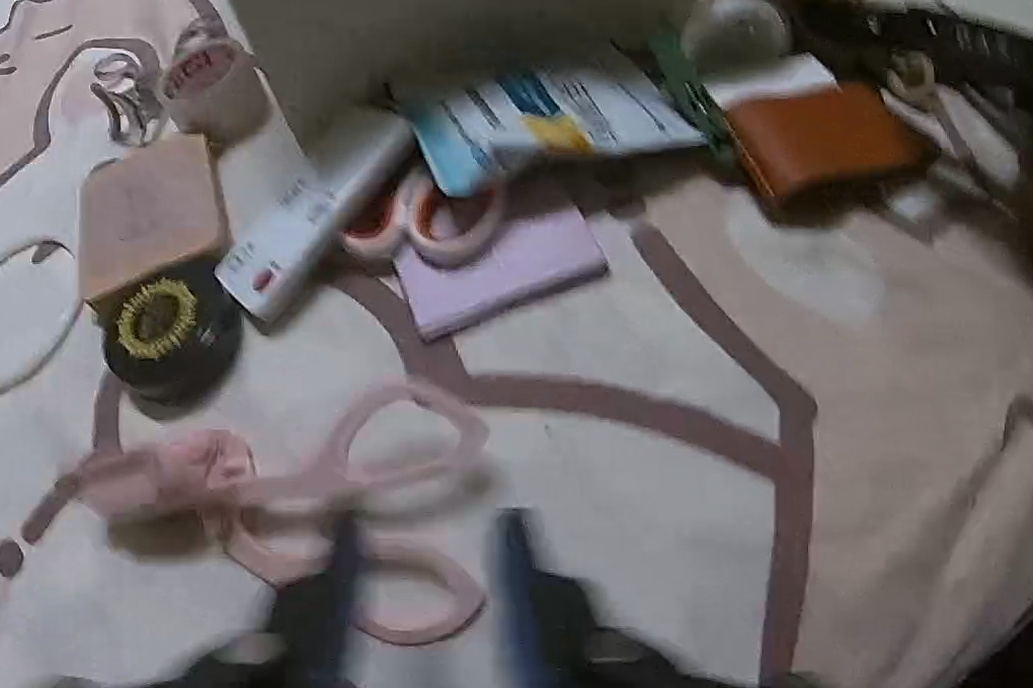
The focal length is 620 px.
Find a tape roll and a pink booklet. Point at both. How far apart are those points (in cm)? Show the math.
Tape roll: pixel (175, 329), depth ≈ 19.4 cm
Pink booklet: pixel (546, 246), depth ≈ 19.7 cm
Gap in the image plane ≈ 12.5 cm
Depth gap = 19.7 - 19.4 = 0.3 cm
Total distance = sqrt(gap in the image plane^2 + depth gap^2) = sqrt(12.5^2 + 0.3^2) = 12.5 cm
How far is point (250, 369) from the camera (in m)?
0.201
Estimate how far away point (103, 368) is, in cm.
21.0
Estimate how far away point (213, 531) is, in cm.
17.6
